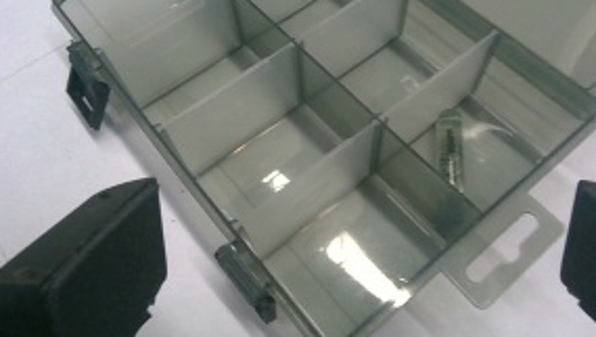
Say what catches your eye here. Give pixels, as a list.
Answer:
- clear compartment box (329, 124)

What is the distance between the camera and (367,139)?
0.164 metres

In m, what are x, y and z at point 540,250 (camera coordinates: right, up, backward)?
(0.078, -0.026, -0.142)

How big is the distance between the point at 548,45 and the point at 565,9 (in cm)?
2.8

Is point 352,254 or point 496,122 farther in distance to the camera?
point 496,122

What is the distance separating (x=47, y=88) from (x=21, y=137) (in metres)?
0.028

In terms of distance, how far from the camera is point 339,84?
169 millimetres

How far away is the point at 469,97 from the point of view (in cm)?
20.9

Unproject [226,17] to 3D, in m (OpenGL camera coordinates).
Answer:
(-0.032, 0.069, -0.213)

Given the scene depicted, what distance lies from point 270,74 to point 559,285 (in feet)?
0.459

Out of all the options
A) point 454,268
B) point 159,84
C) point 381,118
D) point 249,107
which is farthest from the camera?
point 159,84

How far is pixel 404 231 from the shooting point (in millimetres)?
183

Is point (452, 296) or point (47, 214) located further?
point (47, 214)

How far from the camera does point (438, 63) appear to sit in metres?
0.221

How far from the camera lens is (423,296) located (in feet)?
0.562

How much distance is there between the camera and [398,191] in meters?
0.185

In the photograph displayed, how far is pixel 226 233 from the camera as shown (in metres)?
0.151

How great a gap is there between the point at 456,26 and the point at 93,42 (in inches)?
6.86
